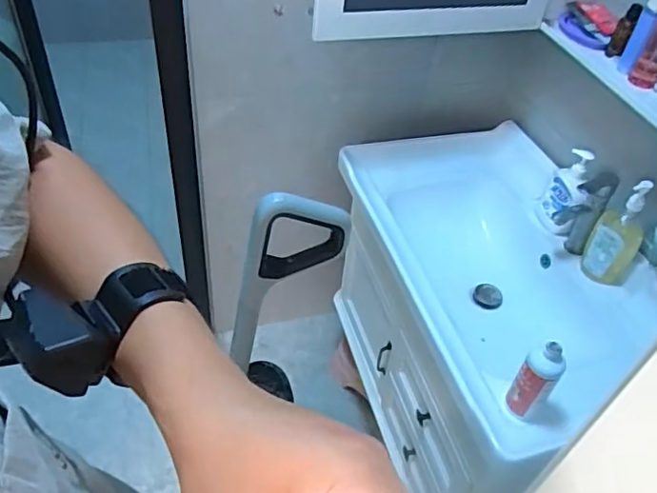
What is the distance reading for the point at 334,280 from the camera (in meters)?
2.09

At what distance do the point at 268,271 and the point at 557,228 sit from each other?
779mm

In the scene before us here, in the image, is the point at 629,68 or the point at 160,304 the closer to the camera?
the point at 160,304

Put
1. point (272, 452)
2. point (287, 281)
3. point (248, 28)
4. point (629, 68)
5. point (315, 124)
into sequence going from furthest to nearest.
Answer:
point (287, 281) > point (315, 124) > point (248, 28) > point (629, 68) > point (272, 452)

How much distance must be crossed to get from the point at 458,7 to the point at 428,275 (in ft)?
2.02

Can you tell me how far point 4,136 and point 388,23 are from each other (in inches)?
36.50

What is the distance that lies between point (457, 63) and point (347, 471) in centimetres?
128.9

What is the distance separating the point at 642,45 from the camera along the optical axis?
3.328 ft

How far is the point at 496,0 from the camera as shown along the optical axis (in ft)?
3.76

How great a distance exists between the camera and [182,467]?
24.7cm

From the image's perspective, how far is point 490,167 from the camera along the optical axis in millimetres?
1473

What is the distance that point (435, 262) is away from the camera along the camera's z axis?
4.585ft

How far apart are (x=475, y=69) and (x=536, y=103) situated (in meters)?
0.18

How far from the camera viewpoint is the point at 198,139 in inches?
62.49

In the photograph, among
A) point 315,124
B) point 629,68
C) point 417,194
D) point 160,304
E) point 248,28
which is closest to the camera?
point 160,304

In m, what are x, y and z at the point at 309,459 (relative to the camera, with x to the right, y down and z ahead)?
(-0.008, 0.086, 0.227)

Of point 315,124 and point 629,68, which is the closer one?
point 629,68

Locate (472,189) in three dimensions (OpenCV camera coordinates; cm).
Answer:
(37.2, -14.6, 144.5)

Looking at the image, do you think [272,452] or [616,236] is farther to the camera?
[616,236]

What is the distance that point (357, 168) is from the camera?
1.46 metres

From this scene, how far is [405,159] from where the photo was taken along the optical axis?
1512mm

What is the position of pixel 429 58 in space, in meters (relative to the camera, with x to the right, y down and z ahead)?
(0.245, -0.454, 1.351)

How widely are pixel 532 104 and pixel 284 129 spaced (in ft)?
2.25
